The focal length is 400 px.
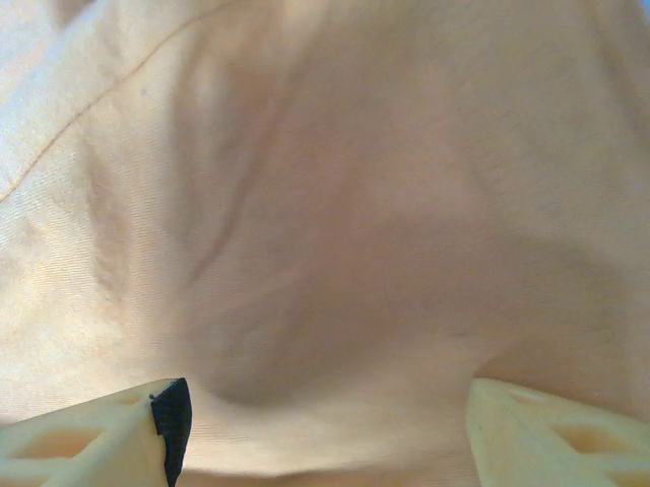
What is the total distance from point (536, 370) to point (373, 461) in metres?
0.046

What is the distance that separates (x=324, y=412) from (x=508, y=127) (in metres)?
0.081

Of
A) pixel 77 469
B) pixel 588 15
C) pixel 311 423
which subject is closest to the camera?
pixel 77 469

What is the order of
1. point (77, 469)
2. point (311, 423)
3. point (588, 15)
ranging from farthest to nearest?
point (311, 423) > point (588, 15) > point (77, 469)

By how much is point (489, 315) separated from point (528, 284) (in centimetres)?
1.1

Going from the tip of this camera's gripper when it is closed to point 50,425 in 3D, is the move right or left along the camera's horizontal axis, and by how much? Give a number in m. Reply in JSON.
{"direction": "left", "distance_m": 0.049}

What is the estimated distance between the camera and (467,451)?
95mm

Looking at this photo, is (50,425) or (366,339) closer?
(50,425)

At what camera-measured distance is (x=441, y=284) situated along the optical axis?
9.4cm

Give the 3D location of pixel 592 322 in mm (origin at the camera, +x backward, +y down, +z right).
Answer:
(-84, 16, 57)

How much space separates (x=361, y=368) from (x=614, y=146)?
0.246ft

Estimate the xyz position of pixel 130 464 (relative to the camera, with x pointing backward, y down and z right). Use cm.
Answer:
(-6.8, 3.7, -3.4)

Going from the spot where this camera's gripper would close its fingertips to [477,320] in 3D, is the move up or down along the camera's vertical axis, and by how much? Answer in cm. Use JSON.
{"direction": "up", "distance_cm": 1.9}

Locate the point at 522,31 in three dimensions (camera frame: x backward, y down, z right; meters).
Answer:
(-0.084, -0.046, 0.042)

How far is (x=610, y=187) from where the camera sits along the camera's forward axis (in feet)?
0.273

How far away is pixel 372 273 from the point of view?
98 millimetres

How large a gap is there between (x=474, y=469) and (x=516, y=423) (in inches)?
1.29

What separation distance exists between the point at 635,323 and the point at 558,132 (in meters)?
0.043

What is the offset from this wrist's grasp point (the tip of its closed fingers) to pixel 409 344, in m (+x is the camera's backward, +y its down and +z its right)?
(-0.004, -0.012, 0.020)

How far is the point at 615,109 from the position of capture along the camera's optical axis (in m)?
0.082

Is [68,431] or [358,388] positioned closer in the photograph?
[68,431]

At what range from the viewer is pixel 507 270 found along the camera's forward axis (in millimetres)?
89

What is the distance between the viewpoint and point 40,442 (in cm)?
6.7

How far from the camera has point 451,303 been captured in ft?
0.307

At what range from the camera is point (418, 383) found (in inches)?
3.81

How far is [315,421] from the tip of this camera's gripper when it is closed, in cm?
1.4

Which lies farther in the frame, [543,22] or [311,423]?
[311,423]
